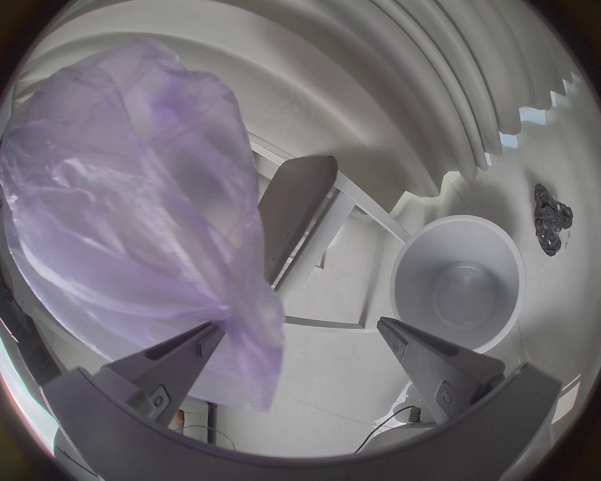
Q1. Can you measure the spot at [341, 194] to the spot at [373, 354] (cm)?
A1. Looks like 51.8 centimeters.

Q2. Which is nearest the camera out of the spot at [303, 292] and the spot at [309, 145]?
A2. The spot at [309, 145] sits closer.

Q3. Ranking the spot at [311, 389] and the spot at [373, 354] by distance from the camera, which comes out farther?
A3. The spot at [311, 389], I'd say.

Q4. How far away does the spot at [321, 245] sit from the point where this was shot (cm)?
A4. About 28.3 centimeters from the camera.

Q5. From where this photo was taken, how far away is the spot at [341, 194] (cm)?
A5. It's about 24.6 centimeters away.

